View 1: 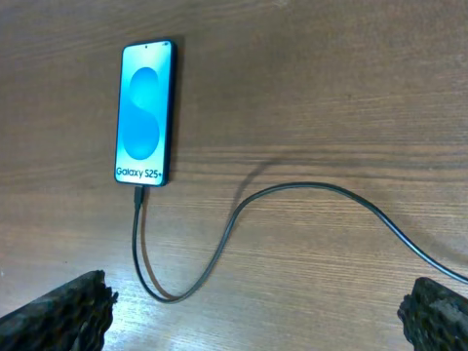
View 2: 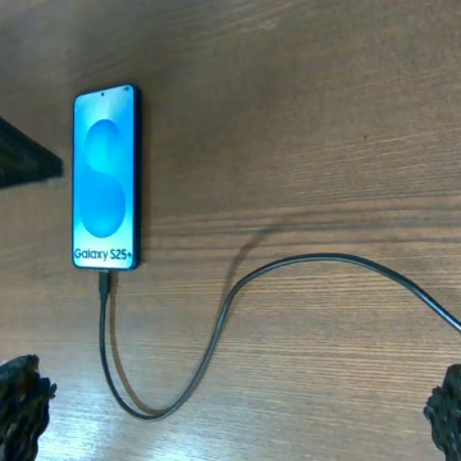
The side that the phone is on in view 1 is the left.
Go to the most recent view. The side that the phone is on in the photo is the left.
